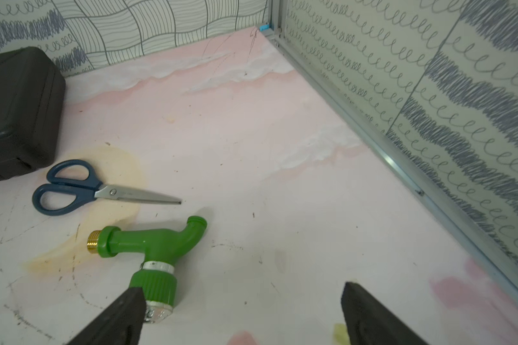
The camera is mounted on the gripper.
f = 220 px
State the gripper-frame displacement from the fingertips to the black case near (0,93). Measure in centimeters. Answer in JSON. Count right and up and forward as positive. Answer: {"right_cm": -29.4, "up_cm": 5.3, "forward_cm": 21.0}
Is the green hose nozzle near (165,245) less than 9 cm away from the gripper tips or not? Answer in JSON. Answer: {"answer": false}
